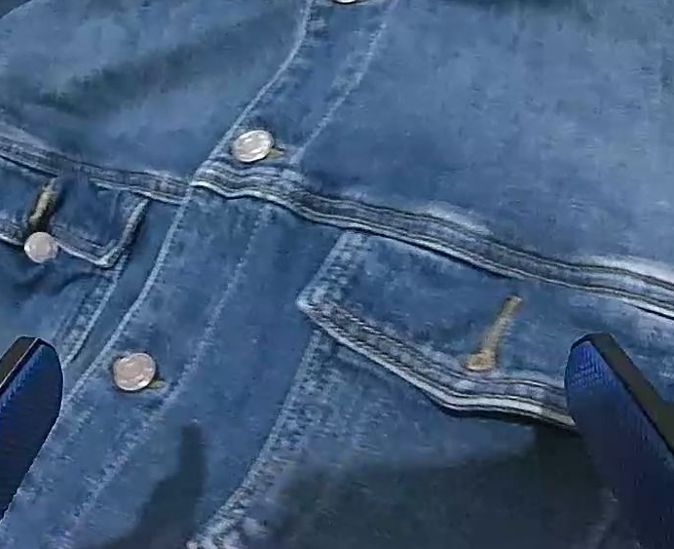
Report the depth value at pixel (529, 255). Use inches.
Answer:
7.2in.
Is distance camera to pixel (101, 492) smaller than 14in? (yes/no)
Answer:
Yes.
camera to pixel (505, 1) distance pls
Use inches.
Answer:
9.3in.
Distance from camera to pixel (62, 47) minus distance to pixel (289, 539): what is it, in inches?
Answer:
4.8in.
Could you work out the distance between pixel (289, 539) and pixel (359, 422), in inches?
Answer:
1.7in.
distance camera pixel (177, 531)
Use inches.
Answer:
6.5in.
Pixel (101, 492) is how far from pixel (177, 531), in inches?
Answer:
1.4in.
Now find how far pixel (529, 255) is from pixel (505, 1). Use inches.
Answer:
4.9in.
